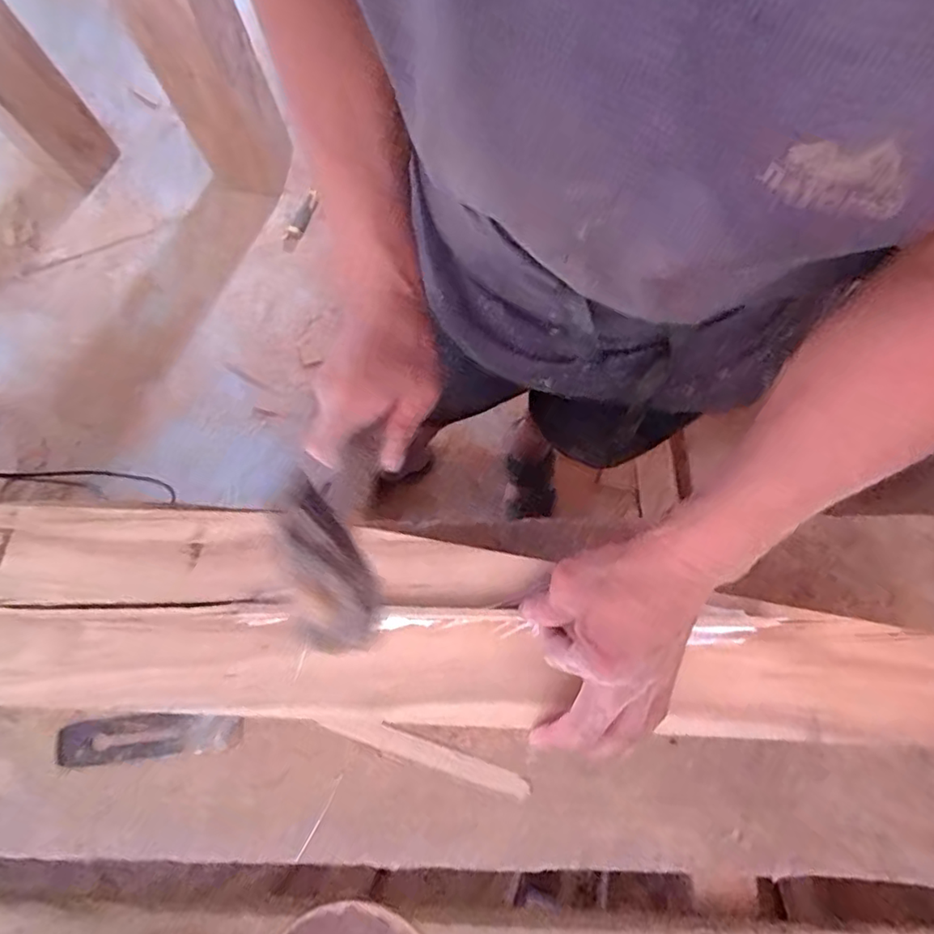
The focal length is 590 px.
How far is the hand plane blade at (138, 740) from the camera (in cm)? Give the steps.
Opposite edges: (56, 747), (243, 725)
Real span ≈ 17.9 cm
Apparent span = √((243 − 56)² + (747 − 725)²) = 188 px
Depth = focal length × real span ÷ apparent span = 590 × 17.9 ÷ 188 = 56.2 cm
